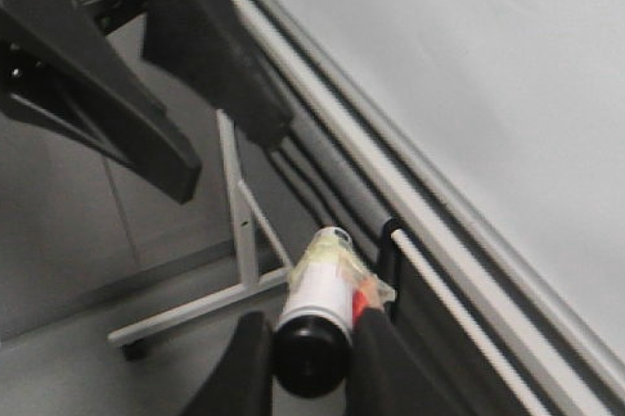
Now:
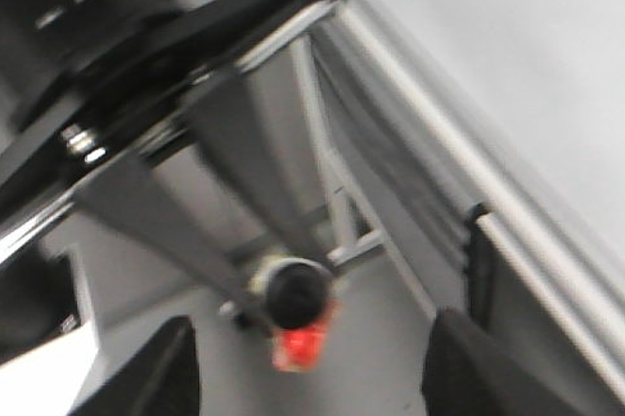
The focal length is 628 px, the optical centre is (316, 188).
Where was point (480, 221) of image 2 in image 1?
[394, 235]
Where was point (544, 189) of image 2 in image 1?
[457, 196]
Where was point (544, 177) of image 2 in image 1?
[458, 185]
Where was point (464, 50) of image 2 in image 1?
[394, 64]
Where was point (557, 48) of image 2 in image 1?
[481, 58]
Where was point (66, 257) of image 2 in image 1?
out of view
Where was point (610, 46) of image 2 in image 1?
[528, 54]
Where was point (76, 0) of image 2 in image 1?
out of view
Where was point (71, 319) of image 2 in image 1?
out of view
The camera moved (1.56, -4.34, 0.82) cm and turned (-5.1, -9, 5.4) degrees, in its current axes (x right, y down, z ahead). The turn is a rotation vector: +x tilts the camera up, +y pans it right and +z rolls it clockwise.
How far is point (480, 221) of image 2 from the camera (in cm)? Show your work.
Match in image 1: (394, 235)
Lens distortion: small
Without the rotation = (394, 235) rotated by (5.1, 9, -5.4) degrees = (498, 167)
Disparity in y = 167 − 221 = -54 px
Pixels from centre = 167 − 188 = -21 px
Depth = (focal length × move down − pixels from centre × move ahead) ÷ disparity = (628 × (-4.34) − (-21) × 0.82) ÷ (-54) = (-2725.52 − (-17.22)) ÷ (-54) = -2708.3 ÷ (-54) = 50.2 cm
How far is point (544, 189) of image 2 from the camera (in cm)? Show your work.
Match in image 1: (457, 196)
Lens distortion: small
Without the rotation = (457, 196) rotated by (5.1, 9, -5.4) degrees = (563, 120)
Disparity in y = 120 − 189 = -69 px
Pixels from centre = 120 − 188 = -68 px
Depth = (focal length × move down − pixels from centre × move ahead) ÷ disparity = (628 × (-4.34) − (-68) × 0.82) ÷ (-69) = (-2725.52 − (-55.76)) ÷ (-69) = -2669.76 ÷ (-69) = 38.7 cm
